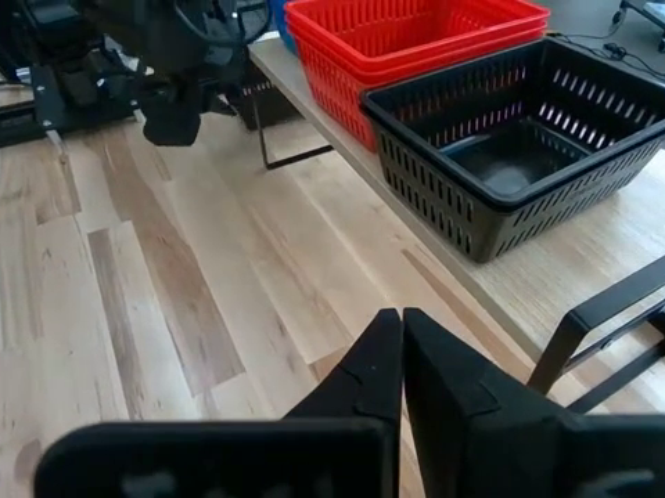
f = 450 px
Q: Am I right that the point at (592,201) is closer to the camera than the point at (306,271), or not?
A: yes
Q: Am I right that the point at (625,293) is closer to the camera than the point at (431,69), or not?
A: yes
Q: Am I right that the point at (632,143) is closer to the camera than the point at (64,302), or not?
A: yes
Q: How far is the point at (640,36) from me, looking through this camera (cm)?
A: 276.5 cm
